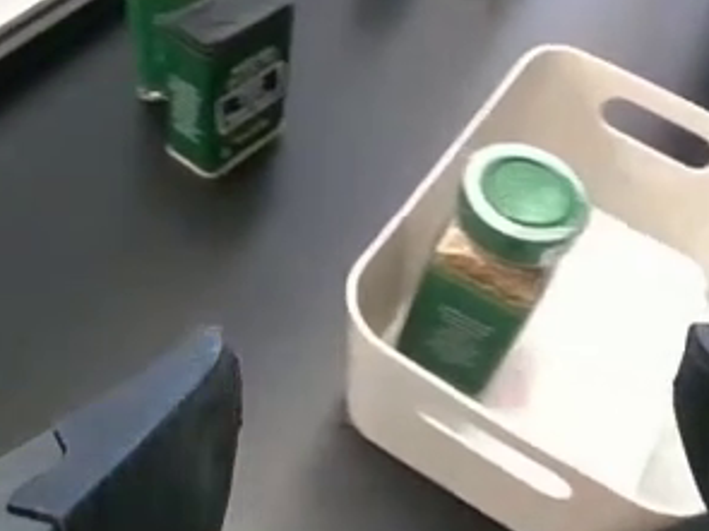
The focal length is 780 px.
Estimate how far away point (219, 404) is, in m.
0.092
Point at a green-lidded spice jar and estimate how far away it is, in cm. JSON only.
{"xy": [525, 205], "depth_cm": 25.8}
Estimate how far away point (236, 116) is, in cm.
37.4
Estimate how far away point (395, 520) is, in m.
0.303
